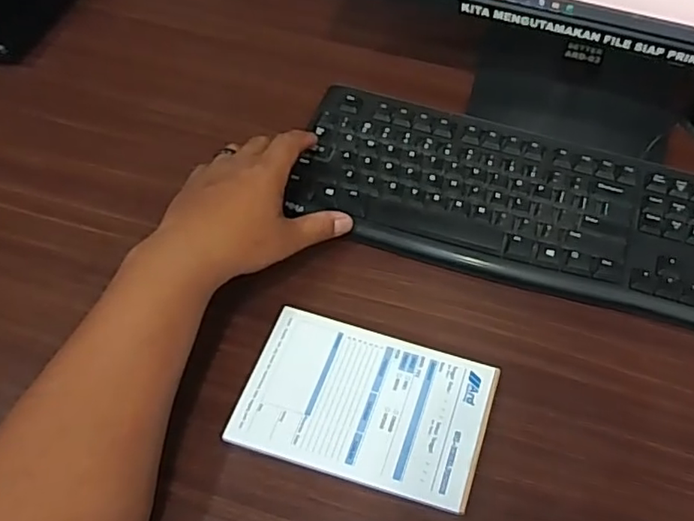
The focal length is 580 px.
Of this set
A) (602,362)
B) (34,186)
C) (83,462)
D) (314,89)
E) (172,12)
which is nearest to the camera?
(83,462)

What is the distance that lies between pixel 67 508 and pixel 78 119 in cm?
37.1

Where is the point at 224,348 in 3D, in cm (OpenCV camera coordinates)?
(-8.7, 6.5, 43.7)

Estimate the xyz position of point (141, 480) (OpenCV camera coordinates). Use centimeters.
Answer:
(-12.1, 13.2, 35.7)

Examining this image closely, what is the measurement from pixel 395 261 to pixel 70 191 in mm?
279

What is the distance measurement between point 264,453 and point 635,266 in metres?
0.311

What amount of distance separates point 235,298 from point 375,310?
10.7cm

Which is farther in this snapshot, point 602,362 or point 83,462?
point 602,362

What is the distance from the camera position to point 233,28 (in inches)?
25.63

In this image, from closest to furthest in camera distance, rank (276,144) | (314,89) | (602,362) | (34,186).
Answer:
(602,362), (276,144), (34,186), (314,89)

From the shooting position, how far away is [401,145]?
1.691ft

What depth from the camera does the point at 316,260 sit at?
1.558 feet

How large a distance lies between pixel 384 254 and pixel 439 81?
0.229 m

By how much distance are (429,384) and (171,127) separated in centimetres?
33.8

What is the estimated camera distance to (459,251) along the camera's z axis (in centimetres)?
45.9

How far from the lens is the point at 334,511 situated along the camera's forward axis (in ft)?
1.209

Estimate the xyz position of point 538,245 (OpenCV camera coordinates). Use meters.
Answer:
(0.153, -0.012, 0.451)

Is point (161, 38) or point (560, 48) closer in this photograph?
point (560, 48)

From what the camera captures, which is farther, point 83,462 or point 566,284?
point 566,284

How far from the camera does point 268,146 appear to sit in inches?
18.09

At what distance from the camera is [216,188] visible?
1.385 feet

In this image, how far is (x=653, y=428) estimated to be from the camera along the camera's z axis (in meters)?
0.374

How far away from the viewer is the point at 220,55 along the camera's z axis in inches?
24.49
